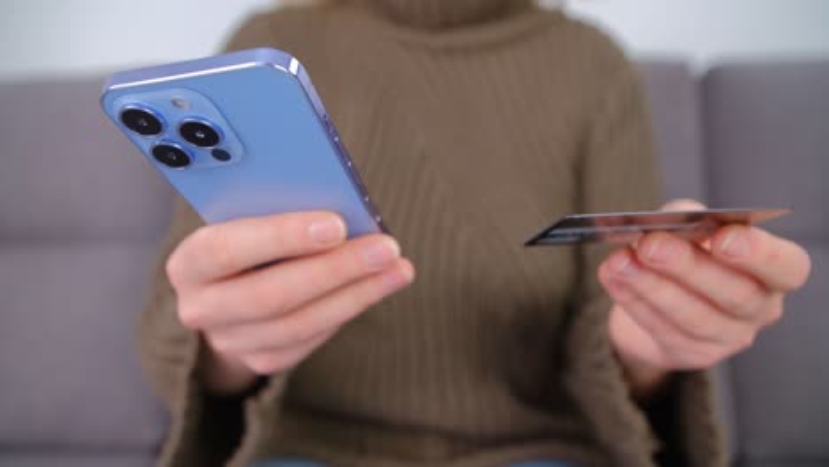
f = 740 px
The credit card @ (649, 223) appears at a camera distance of 25.5 centimeters.
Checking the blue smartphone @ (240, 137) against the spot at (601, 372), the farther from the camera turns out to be the spot at (601, 372).
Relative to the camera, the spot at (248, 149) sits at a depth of 24.9 centimeters.
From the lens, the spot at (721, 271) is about 27.5 centimeters away.
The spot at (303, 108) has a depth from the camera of 22.8 centimeters.
